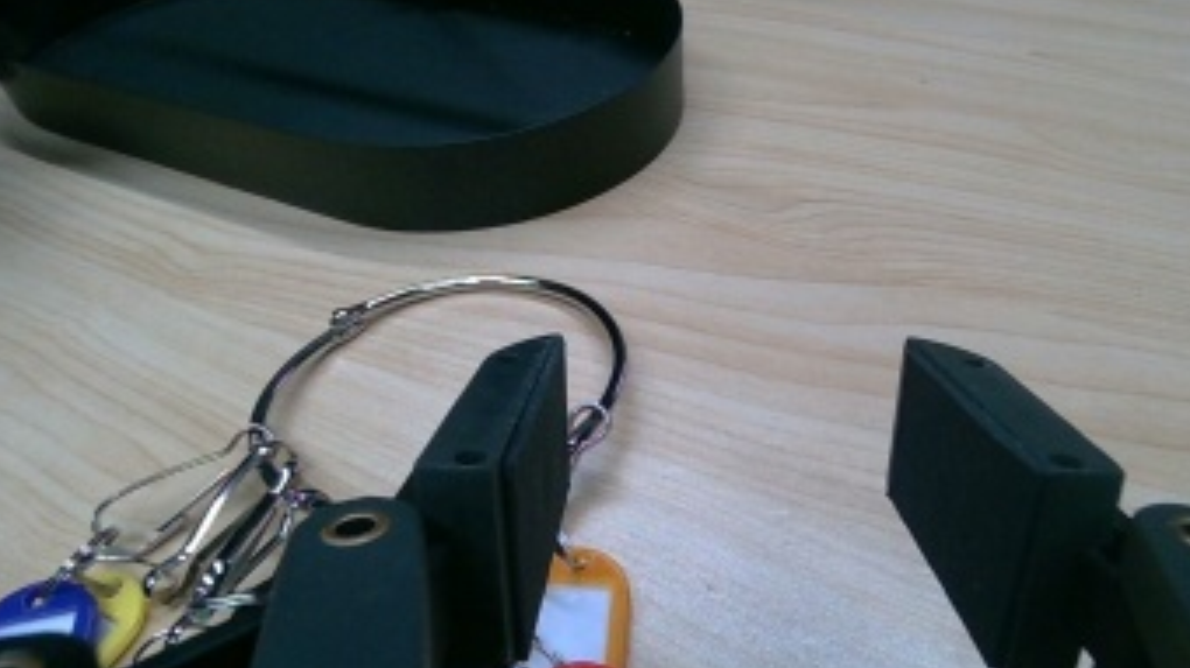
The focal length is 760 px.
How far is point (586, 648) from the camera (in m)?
0.140
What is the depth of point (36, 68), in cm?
25.6
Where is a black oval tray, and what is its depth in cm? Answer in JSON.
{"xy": [456, 169], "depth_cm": 21.5}
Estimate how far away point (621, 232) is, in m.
0.229
